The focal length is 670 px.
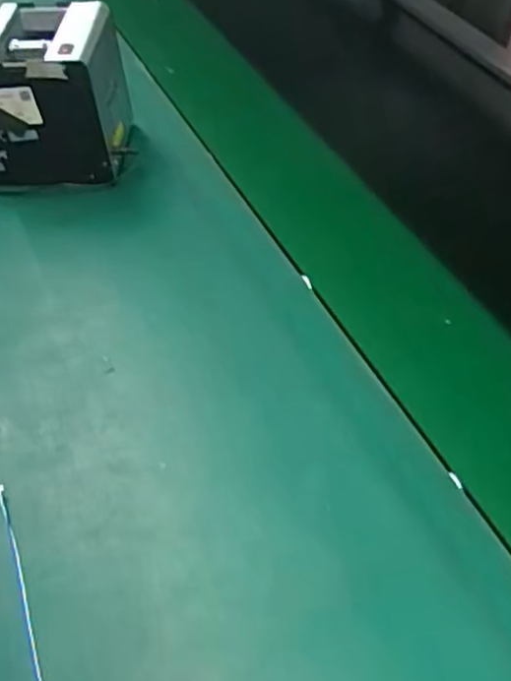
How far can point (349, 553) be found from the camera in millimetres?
478

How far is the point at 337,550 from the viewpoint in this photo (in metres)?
0.480

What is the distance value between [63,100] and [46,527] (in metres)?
0.442

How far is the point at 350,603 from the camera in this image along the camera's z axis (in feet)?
1.502

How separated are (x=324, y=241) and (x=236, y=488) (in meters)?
0.454

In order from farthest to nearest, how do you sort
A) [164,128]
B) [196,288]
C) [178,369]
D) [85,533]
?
1. [164,128]
2. [196,288]
3. [178,369]
4. [85,533]

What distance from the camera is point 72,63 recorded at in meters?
0.679

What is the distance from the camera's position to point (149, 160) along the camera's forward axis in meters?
0.835

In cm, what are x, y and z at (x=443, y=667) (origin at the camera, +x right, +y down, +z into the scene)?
(12.2, 21.2, 42.8)

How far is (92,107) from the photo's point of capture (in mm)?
719

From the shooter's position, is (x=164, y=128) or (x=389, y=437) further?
(x=164, y=128)

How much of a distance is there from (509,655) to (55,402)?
0.402 metres

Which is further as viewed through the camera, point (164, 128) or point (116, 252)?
point (164, 128)

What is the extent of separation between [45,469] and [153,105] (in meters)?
0.534

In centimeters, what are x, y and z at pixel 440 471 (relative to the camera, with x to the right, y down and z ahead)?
(14.7, 10.5, 53.3)

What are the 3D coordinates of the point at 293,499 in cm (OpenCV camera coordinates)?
(2.9, 12.1, 50.6)

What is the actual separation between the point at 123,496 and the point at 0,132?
17.42 inches

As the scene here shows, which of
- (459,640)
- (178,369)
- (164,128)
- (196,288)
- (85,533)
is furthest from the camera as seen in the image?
(164,128)

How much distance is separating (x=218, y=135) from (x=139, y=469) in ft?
1.918

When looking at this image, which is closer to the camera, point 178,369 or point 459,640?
point 459,640

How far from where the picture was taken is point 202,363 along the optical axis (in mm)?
601

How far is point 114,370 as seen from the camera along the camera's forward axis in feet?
1.998

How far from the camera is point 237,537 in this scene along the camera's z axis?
0.491m
